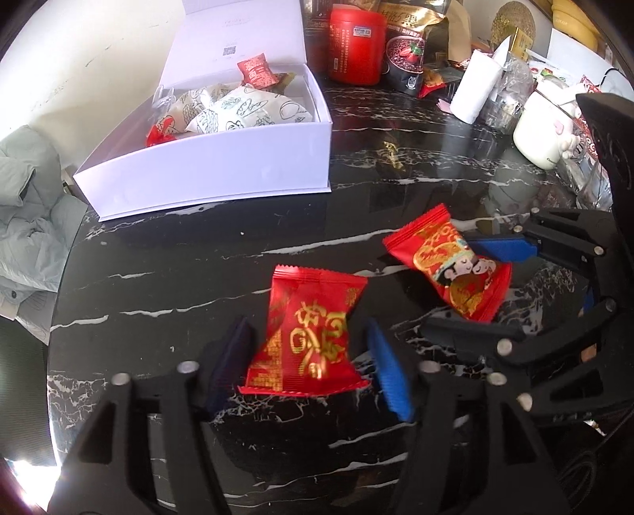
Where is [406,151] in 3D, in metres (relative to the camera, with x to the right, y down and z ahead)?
(0.103, -0.108, 0.227)

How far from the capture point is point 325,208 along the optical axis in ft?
0.577

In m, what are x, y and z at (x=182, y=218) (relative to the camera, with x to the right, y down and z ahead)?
(-0.100, -0.028, 0.172)

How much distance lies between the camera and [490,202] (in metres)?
0.188

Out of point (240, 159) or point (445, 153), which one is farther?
point (445, 153)

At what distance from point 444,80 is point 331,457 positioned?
0.529 metres

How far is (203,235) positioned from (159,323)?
69 millimetres

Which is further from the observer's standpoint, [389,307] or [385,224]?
[385,224]

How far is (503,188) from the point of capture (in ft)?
0.665

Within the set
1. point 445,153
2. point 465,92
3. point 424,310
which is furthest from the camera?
point 465,92

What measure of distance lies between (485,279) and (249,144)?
167 millimetres

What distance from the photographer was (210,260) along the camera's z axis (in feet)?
0.493

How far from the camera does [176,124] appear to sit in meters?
0.234

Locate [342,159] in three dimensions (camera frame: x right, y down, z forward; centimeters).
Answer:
(3.1, -8.7, 21.3)

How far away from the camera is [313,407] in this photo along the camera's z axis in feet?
0.335

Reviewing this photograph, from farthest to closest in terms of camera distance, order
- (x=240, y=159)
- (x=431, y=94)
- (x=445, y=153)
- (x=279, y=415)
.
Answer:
1. (x=431, y=94)
2. (x=445, y=153)
3. (x=240, y=159)
4. (x=279, y=415)

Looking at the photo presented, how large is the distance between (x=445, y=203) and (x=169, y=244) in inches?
8.81

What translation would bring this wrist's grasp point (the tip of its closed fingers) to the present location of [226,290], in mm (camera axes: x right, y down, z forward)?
(-49, -13, 8)

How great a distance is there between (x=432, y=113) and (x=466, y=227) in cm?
25.6

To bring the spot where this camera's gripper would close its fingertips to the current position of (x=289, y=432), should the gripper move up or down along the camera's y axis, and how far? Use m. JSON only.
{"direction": "down", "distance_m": 0.051}

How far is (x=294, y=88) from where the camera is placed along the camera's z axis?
11.44 inches

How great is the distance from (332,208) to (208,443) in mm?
170

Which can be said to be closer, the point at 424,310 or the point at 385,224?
the point at 424,310

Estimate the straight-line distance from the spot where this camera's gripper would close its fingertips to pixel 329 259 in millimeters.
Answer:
39

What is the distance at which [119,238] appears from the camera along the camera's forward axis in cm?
16.2

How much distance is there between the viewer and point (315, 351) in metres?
0.093

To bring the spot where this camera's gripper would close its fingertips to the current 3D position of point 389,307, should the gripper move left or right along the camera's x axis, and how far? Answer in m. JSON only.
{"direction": "right", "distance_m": 0.046}
